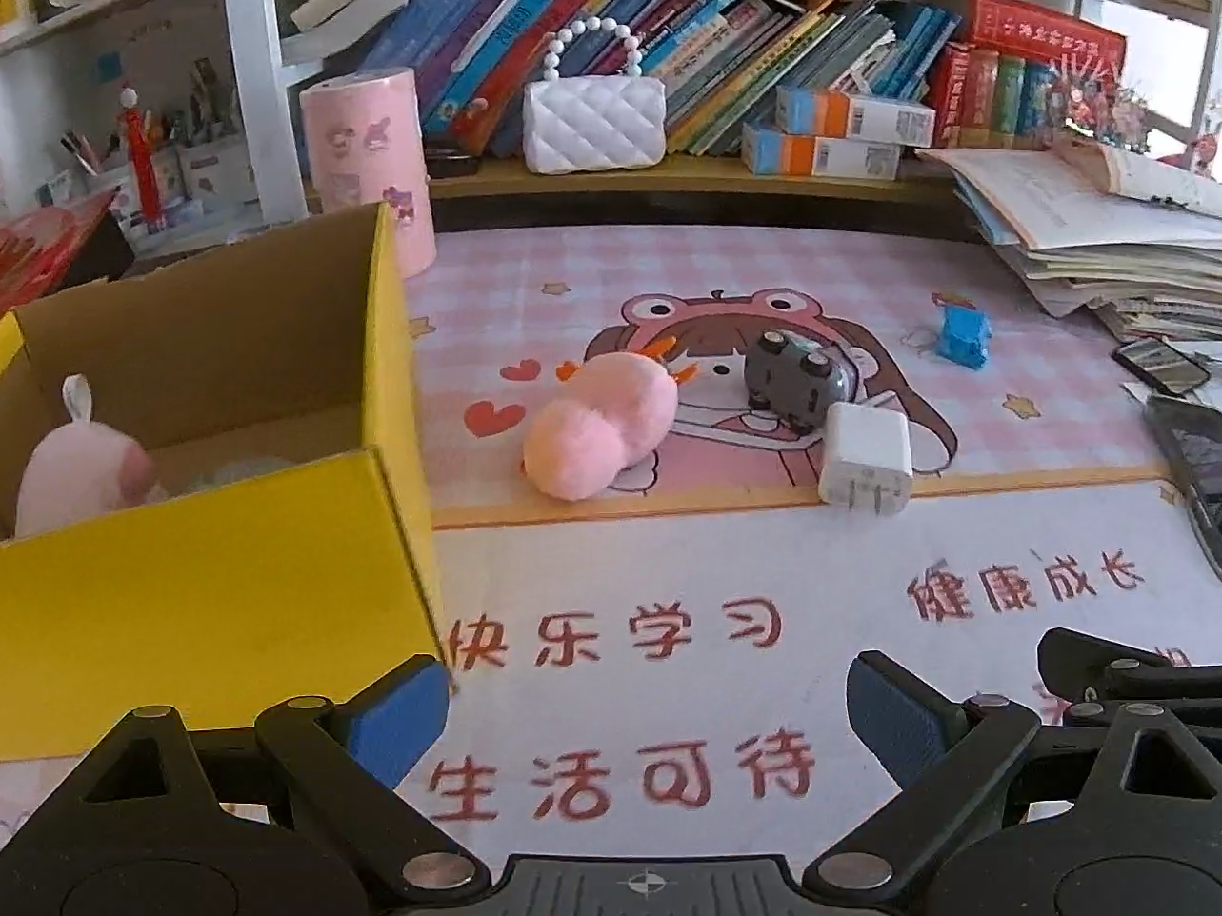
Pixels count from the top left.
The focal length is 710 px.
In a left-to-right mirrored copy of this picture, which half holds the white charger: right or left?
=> left
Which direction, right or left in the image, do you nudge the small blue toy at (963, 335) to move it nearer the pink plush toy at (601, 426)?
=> left
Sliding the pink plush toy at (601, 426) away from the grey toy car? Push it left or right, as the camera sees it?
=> left
